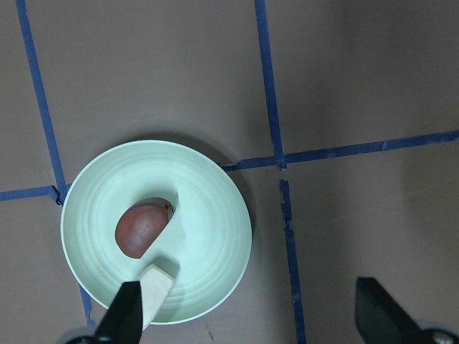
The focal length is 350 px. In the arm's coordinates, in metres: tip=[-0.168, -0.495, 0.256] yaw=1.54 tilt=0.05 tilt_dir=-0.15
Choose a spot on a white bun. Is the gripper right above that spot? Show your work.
White bun: at (157, 288)
Where the gripper would land: (233, 184)
Gap right in the image ≈ -0.086 m
Gap up in the image ≈ -0.114 m
Image right, in the arm's axes = (cos(yaw), sin(yaw)) = (cos(1.54), sin(1.54)) = (0.031, 1.000)
Image up, in the arm's axes = (-sin(yaw), cos(yaw)) = (-1.000, 0.031)
Move = gap right · image right + gap up · image up = -0.086 · (0.031, 1.000) + (-0.114) · (-1.000, 0.031) = (0.111, -0.090) m
Goal = tip + move = (-0.168, -0.495) + (0.111, -0.090) = (-0.057, -0.585) m
Length of the move = √(0.111² + (-0.090)²) = 0.143 m
Lined up (within 0.02 m)? 0.143 ≥ 0.02, so no
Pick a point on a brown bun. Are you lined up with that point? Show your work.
Brown bun: at (142, 230)
Where the gripper would land: (233, 184)
Gap right in the image ≈ -0.093 m
Gap up in the image ≈ -0.039 m
Image right, in the arm's axes = (cos(yaw), sin(yaw)) = (cos(1.54), sin(1.54)) = (0.031, 1.000)
Image up, in the arm's axes = (-sin(yaw), cos(yaw)) = (-1.000, 0.031)
Move = gap right · image right + gap up · image up = -0.093 · (0.031, 1.000) + (-0.039) · (-1.000, 0.031) = (0.036, -0.094) m
Goal = tip + move = (-0.168, -0.495) + (0.036, -0.094) = (-0.132, -0.589) m
Length of the move = √(0.036² + (-0.094)²) = 0.101 m
Lined up (within 0.02 m)? 0.101 ≥ 0.02, so no
